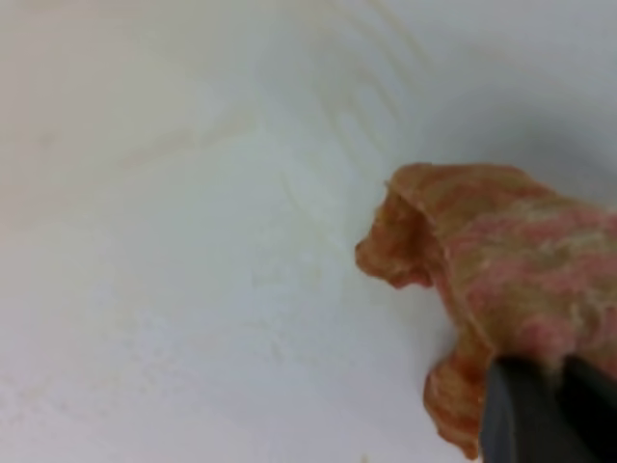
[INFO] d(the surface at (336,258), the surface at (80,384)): 123 mm.
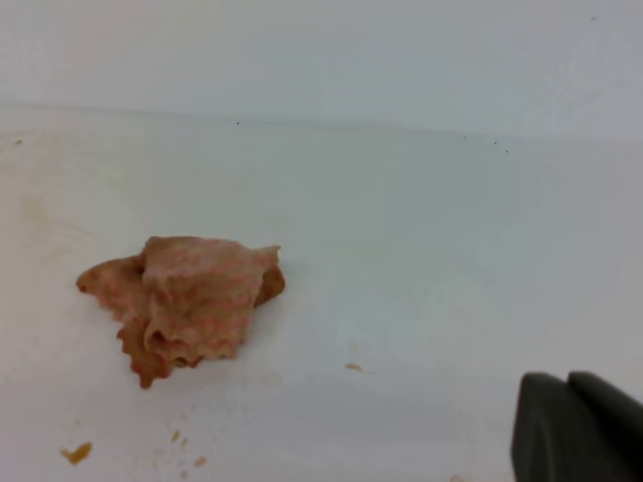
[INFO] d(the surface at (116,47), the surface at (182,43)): 50 mm.
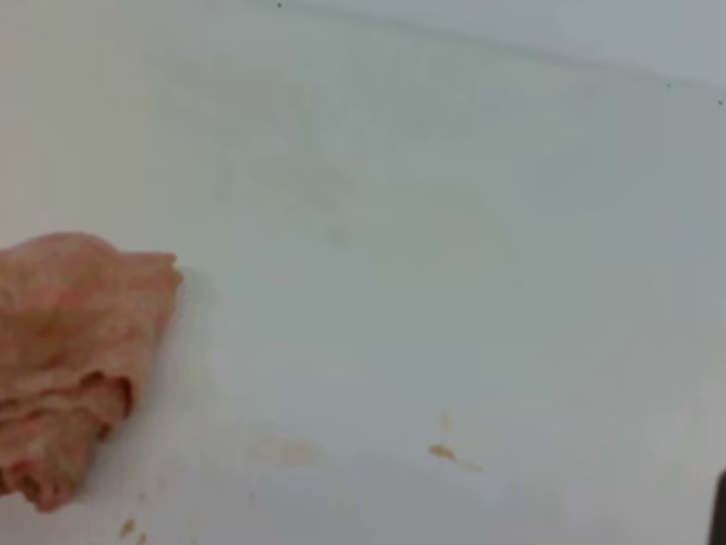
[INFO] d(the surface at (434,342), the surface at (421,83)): 149 mm.
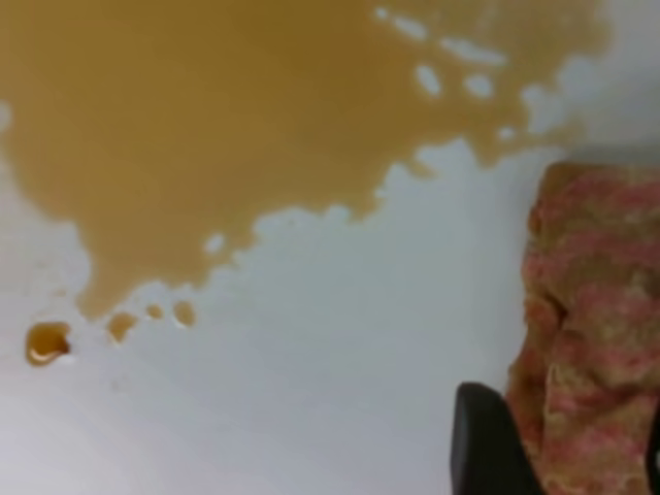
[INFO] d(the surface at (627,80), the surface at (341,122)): 93 mm.
